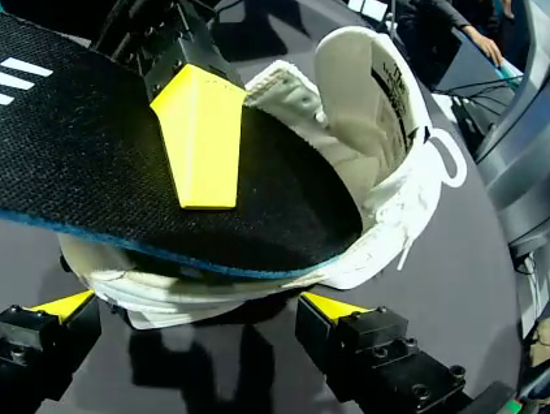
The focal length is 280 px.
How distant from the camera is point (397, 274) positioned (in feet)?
0.72

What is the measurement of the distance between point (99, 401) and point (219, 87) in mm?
208

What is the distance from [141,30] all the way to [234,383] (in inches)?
8.31

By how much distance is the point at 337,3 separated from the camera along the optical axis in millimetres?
472

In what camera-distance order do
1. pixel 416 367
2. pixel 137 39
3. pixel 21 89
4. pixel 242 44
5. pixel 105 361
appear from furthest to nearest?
pixel 242 44 → pixel 105 361 → pixel 137 39 → pixel 416 367 → pixel 21 89

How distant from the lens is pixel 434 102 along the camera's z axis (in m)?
0.36

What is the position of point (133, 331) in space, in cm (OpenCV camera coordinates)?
(-9.3, 8.8, 15.8)

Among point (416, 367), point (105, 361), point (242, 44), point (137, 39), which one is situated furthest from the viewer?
point (242, 44)

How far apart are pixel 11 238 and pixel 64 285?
3.02 inches

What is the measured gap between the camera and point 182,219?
0.07m

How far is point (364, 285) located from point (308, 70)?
0.840 feet

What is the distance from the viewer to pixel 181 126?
70 mm

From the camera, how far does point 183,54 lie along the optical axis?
0.219ft

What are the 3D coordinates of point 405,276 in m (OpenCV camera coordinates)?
(0.118, 0.060, 0.221)

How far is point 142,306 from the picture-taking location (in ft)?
0.37

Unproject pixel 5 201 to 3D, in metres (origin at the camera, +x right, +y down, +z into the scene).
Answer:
(-0.048, -0.001, 0.032)

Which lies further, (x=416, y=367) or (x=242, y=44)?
(x=242, y=44)

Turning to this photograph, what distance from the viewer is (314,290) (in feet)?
0.66

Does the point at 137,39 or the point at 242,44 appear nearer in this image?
the point at 137,39

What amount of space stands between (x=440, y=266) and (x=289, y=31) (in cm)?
36.8

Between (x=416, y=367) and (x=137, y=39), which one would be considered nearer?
(x=416, y=367)

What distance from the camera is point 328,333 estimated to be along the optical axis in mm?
88
